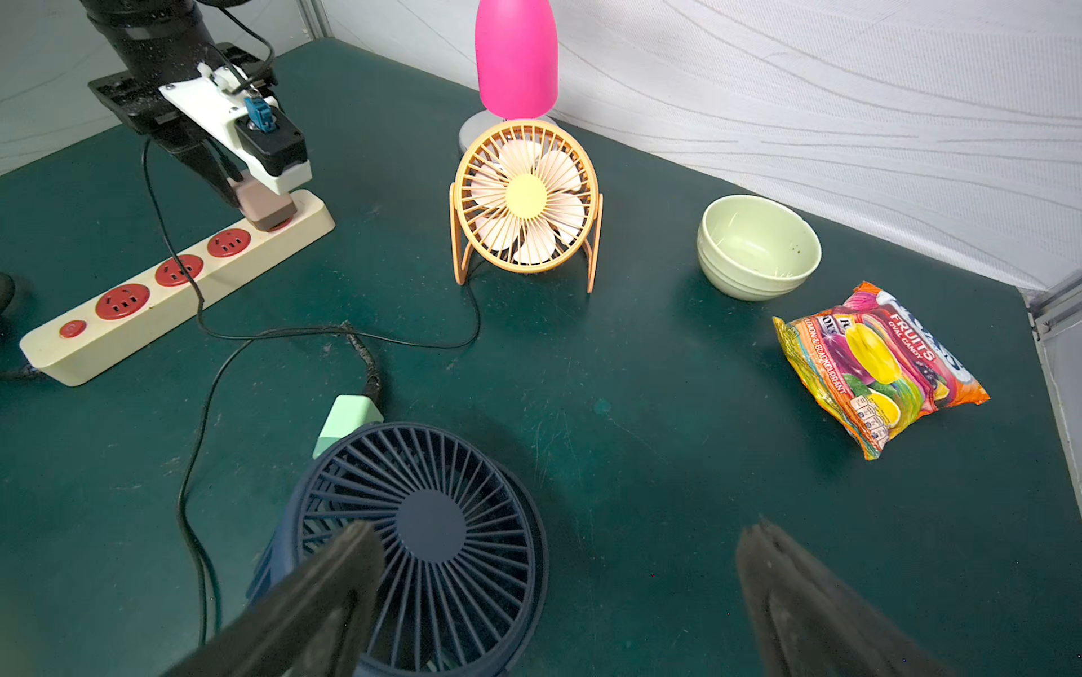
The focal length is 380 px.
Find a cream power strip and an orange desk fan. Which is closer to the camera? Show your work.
Cream power strip: pixel (107, 328), depth: about 32.0 cm
Orange desk fan: pixel (527, 201), depth: about 35.6 cm
Depths: 32.0 < 35.6
Answer: cream power strip
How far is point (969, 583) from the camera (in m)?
0.282
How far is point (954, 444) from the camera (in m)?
0.344
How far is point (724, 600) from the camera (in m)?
0.267
